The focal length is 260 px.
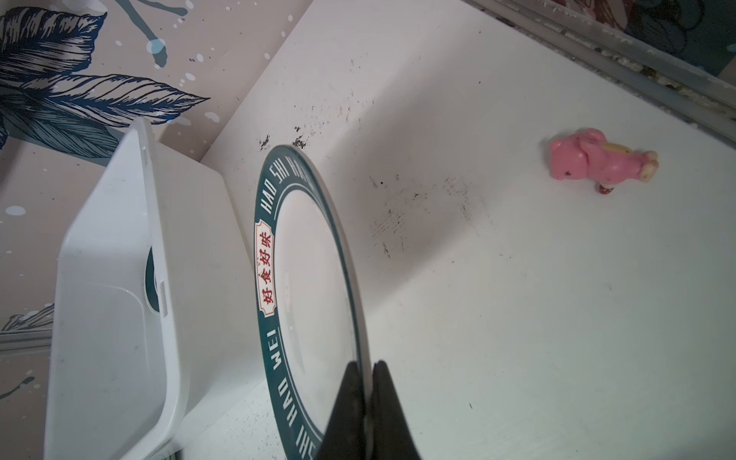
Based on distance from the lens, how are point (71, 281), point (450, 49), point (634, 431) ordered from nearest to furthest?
point (634, 431) < point (450, 49) < point (71, 281)

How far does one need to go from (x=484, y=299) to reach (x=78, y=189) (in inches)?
29.68

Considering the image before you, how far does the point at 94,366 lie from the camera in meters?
0.41

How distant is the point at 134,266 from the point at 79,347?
0.547ft

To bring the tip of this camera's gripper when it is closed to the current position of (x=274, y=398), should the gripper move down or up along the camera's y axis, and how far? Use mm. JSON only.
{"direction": "down", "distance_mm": 69}

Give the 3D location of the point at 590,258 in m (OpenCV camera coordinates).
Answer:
(0.184, 0.024, 0.211)

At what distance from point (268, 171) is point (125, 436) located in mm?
486

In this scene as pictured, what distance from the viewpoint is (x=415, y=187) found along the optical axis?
302mm

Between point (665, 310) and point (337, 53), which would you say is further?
point (337, 53)

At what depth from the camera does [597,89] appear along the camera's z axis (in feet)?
0.76

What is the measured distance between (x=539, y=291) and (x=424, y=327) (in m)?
0.11

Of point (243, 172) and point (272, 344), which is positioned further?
point (243, 172)

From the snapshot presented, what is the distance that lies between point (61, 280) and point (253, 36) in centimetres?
52.4

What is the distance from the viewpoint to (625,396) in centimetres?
18.7

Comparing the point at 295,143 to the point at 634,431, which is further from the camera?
the point at 295,143

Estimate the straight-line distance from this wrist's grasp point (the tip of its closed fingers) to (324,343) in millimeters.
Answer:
83

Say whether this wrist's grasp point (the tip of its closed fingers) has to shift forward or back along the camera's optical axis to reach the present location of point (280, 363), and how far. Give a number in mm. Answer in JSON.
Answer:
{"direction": "forward", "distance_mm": 104}

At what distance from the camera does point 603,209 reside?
213 mm

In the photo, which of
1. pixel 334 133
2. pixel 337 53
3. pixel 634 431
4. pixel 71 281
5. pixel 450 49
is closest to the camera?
pixel 634 431

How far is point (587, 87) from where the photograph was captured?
0.23 m

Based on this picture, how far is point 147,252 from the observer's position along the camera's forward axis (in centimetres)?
56.3

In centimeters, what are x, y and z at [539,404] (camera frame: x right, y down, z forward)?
(14.1, 13.7, 21.0)

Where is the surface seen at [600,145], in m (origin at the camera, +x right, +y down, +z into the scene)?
(0.177, -0.057, 0.196)

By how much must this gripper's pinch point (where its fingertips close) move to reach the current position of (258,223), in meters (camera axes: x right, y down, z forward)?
(-0.085, -0.053, 0.110)

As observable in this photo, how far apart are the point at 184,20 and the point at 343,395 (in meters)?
0.58

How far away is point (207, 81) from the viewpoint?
497 millimetres

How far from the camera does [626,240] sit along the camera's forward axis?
20.3cm
